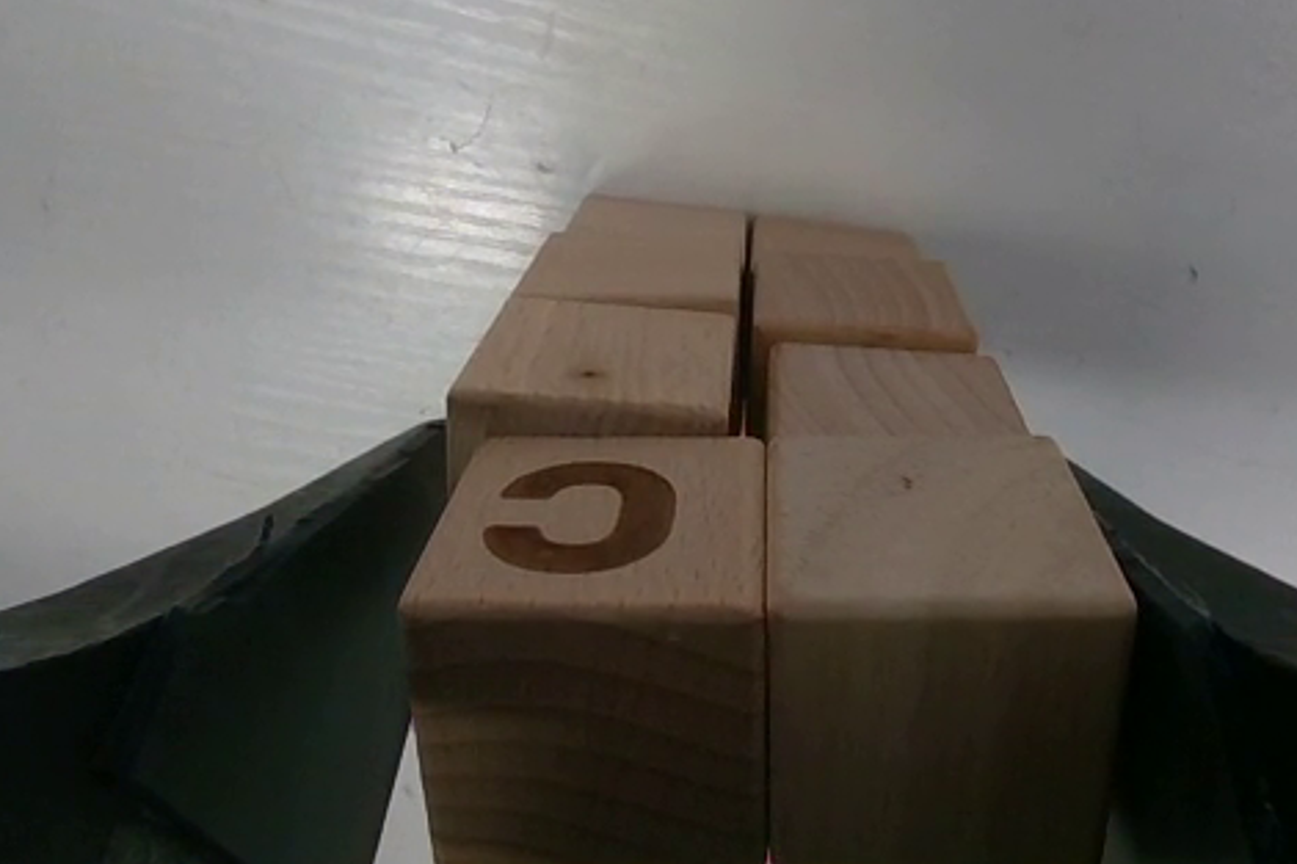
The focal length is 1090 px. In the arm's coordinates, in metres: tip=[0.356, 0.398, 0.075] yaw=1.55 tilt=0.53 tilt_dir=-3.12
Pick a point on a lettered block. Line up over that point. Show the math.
Lettered block: at (561, 368)
Where the gripper would land: (720, 454)
Error right in the picture ≈ -0.015 m
Error up in the picture ≈ 0.023 m
Picture right, in the arm's axes = (cos(yaw), sin(yaw)) = (cos(1.55), sin(1.55)) = (0.021, 1.000)
Picture up, in the arm's axes = (-sin(yaw), cos(yaw)) = (-1.000, 0.021)
Move = error right * picture right + error up * picture up = -0.015 * (0.021, 1.000) + 0.023 * (-1.000, 0.021) = (-0.023, -0.015) m
Goal = tip + move = (0.356, 0.398) + (-0.023, -0.015) = (0.333, 0.383) m
Length of the move = sqrt((-0.023)^2 + (-0.015)^2) = 0.027 m
Already lined up (within 0.02 m)? 0.027 >= 0.02, so no
